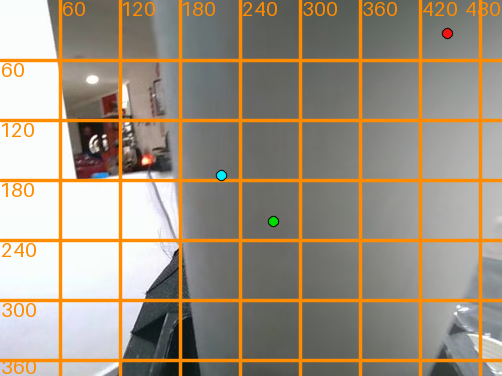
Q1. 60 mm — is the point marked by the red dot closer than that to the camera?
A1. Yes.

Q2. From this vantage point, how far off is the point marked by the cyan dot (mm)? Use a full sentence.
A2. The point marked by the cyan dot has a depth from the camera of 50 mm.

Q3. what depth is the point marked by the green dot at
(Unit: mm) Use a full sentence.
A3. From where the picture was taken, the point marked by the green dot is about 49 mm away.

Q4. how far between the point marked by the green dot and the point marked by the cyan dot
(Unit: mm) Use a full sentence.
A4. The distance of the point marked by the green dot from the point marked by the cyan dot is about 11 mm.

